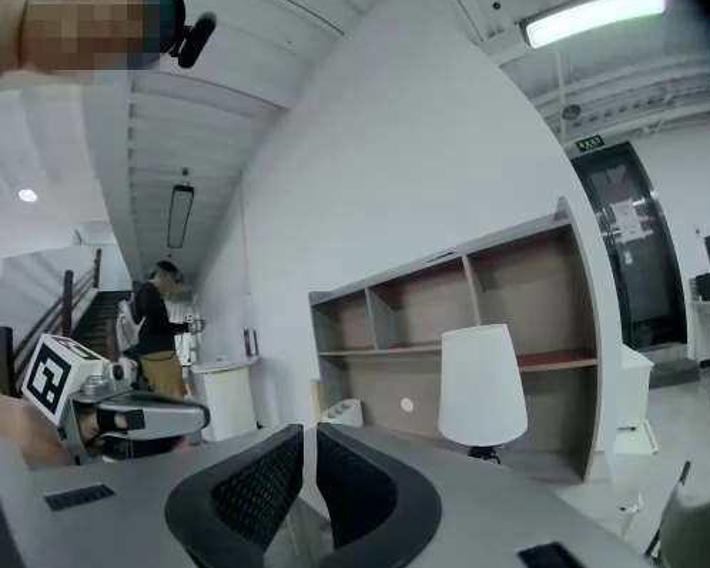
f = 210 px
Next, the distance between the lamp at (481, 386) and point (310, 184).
122.6 cm.
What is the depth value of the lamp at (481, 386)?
29.4 cm.
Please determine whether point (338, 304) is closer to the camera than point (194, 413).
No.
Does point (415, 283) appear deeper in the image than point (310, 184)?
No.
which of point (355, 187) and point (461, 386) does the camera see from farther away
Point (355, 187).
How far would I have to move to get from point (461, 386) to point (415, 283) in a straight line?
46.2 cm.
